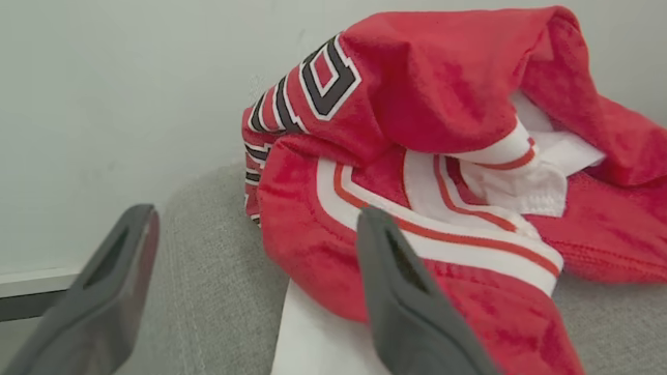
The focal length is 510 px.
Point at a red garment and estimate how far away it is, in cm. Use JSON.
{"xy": [392, 101], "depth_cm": 20.8}
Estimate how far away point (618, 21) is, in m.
0.618
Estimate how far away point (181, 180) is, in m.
0.590
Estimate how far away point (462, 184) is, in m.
0.215
